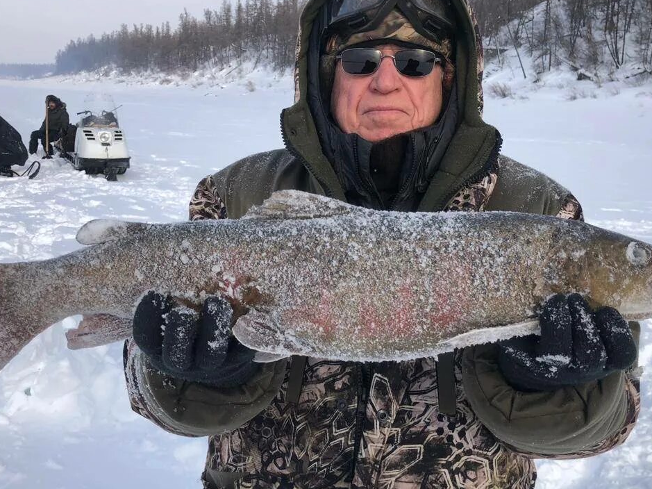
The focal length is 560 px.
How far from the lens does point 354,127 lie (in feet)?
7.76

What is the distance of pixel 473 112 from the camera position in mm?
2443

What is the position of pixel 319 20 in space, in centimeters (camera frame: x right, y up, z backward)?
(-3, 107, -270)

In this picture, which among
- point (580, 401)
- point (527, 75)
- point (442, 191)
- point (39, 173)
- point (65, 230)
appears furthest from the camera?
point (527, 75)

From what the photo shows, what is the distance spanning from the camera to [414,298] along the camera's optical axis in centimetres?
198

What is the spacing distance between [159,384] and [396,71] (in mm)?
1549

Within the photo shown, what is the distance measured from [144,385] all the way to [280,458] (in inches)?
22.3

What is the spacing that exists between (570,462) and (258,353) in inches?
107

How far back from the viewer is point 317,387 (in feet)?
6.61

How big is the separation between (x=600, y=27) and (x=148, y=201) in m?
36.0

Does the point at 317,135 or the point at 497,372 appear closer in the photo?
the point at 497,372

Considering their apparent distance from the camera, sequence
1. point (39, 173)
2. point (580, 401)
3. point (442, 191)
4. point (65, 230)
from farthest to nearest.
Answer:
1. point (39, 173)
2. point (65, 230)
3. point (442, 191)
4. point (580, 401)

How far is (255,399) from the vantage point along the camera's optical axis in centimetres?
196

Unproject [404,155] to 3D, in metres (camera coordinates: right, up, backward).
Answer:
(0.33, 0.38, -2.40)

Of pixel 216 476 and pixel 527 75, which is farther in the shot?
pixel 527 75

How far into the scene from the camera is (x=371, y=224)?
2048mm

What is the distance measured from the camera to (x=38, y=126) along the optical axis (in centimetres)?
2197

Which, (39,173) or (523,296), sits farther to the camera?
(39,173)

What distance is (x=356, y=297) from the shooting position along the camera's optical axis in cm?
199

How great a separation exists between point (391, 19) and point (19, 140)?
12926 millimetres

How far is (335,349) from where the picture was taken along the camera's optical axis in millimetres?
1926

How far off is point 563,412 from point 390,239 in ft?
2.65

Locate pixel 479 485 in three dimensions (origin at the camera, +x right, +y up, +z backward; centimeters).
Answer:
(53, -83, -194)
